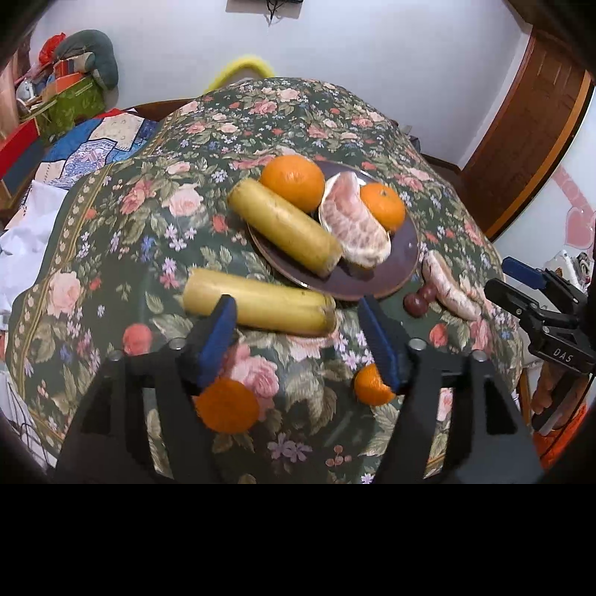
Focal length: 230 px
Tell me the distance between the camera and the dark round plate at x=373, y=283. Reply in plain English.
Roughly 8.0 in.
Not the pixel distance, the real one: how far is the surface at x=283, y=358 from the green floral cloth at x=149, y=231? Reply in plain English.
Estimated: 6.3 in.
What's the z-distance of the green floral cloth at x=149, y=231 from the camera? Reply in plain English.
Approximately 7.0 in.
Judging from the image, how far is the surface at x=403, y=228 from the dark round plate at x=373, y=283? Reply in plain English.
I'd say 3.7 in.
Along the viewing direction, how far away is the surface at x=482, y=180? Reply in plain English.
Approximately 60.4 in.
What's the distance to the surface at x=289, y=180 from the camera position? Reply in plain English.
Depth: 8.0 in.
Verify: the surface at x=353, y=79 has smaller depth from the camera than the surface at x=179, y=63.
no
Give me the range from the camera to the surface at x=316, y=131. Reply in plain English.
Depth: 17.9 in.
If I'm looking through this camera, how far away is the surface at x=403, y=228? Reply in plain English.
The camera is 10.0 in from the surface at x=403, y=228.
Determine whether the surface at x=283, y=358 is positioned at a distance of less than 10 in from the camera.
yes
